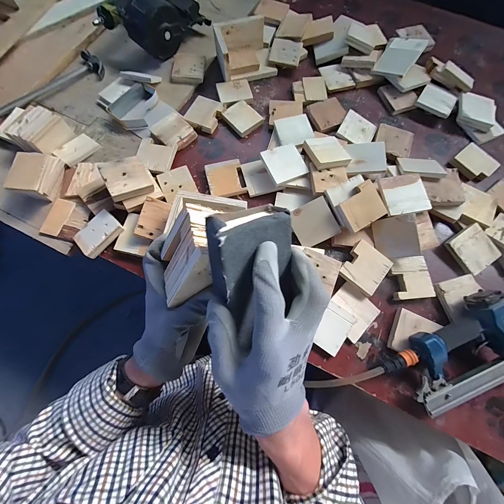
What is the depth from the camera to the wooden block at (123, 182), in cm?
53.8
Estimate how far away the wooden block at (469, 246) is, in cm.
55.0
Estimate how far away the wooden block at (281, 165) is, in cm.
57.2
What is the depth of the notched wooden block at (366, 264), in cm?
52.1
